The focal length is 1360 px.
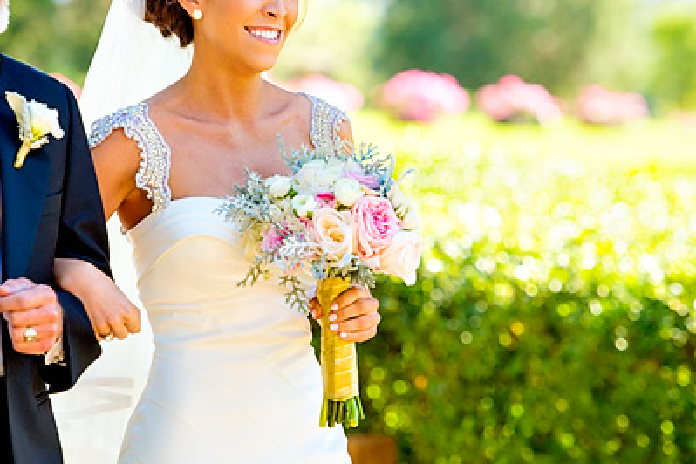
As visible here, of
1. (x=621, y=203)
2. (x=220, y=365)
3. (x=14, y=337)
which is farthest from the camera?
(x=621, y=203)

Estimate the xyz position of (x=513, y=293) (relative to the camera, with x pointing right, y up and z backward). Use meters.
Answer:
(0.63, -0.24, -5.25)

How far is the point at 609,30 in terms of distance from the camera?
1227 inches

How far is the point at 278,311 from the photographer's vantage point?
3.68m

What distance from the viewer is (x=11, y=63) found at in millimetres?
2990

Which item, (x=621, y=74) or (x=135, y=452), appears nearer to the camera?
(x=135, y=452)

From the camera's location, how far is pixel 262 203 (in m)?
3.46

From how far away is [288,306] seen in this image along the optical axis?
11.9 ft

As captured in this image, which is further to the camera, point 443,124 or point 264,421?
point 443,124

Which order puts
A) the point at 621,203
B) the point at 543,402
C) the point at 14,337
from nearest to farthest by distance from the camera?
the point at 14,337, the point at 543,402, the point at 621,203

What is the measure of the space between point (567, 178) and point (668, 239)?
2900mm

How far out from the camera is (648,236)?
19.6 ft

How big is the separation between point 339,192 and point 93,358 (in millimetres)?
783

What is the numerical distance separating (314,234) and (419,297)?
7.00 ft

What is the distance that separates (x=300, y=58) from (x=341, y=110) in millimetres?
34210

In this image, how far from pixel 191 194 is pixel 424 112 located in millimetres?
11423

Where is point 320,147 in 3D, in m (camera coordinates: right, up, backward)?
(-0.08, 0.23, -3.74)

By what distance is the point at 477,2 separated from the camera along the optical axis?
3098 cm

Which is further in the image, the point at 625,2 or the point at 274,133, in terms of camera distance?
the point at 625,2

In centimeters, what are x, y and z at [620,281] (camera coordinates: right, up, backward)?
(102, -19, -519)

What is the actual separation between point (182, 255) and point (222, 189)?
0.72ft

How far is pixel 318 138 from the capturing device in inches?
152

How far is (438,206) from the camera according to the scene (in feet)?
21.8
